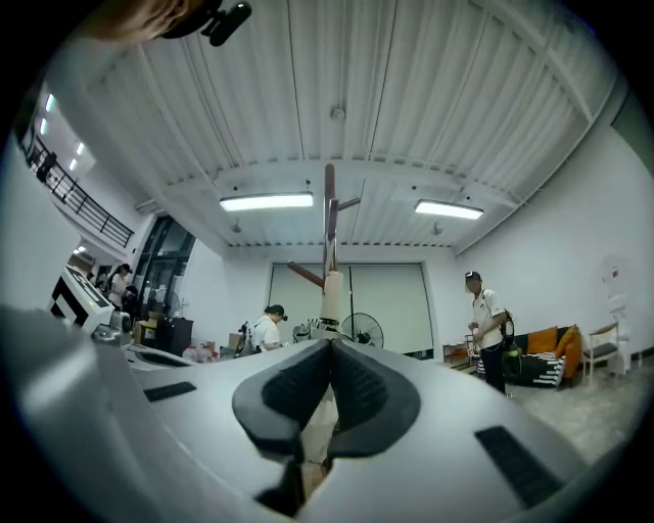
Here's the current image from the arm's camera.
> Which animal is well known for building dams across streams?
The beaver is well known for building dams.
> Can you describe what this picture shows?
It is a wide fisheye view of a large white room with a ribbed ceiling, a few people in the background, and a pale surface with black pads up close.
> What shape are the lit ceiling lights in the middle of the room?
They are long, thin rectangles.
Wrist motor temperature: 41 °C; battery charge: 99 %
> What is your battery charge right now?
99 %
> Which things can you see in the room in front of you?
I can see people, a fan, a brown branching pole, ceiling lights, orange cushions, a chair and a railing.
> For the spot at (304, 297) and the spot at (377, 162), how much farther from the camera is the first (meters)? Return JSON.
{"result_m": 1.96}
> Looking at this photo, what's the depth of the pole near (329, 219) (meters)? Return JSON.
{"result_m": 0.38}
